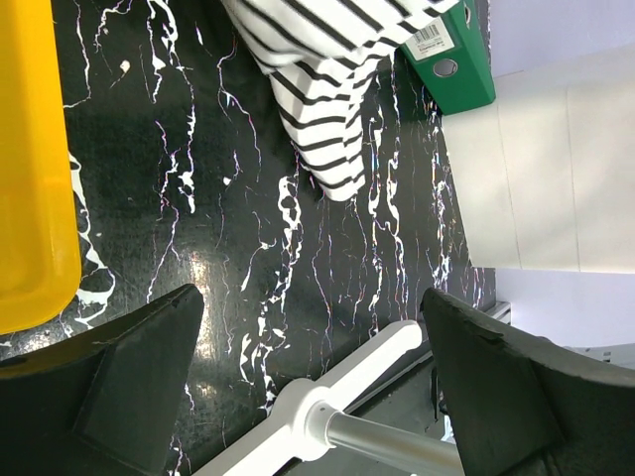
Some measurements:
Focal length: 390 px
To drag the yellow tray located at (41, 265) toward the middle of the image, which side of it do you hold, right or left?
right

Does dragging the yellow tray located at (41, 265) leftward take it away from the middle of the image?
yes

